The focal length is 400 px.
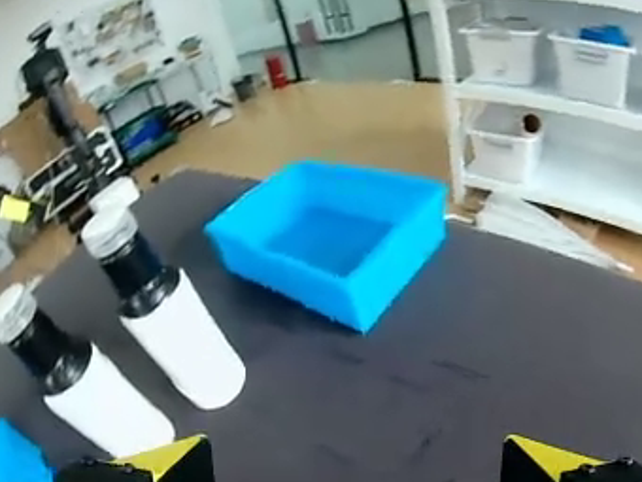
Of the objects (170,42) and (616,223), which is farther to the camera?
(170,42)

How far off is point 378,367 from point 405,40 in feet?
12.616

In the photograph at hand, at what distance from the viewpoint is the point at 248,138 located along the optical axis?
333.0 cm

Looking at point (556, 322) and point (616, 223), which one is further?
point (616, 223)

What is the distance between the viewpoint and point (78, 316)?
54.7cm

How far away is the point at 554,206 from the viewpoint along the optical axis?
1.388m

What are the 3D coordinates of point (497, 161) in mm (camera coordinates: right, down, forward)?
(704, -345, 1502)

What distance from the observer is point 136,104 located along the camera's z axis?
394.2 cm

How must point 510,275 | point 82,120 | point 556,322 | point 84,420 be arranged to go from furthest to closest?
point 82,120
point 510,275
point 556,322
point 84,420

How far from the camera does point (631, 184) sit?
1302mm

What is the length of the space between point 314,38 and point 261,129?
1528mm

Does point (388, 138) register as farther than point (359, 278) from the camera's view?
Yes

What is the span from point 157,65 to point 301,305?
4.774 meters

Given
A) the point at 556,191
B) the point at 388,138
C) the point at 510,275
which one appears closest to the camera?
the point at 510,275

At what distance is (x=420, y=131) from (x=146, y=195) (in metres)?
2.138

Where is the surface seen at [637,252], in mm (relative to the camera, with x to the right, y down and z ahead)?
(1211, -6, 1196)

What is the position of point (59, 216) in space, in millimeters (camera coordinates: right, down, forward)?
(-2419, -324, 3121)

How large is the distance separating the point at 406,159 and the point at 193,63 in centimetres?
344.5

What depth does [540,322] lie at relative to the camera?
1.036 ft

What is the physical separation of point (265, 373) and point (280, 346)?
0.033 metres

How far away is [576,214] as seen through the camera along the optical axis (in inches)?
56.31

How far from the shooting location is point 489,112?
154.6 centimetres

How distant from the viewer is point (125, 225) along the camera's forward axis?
0.253 m
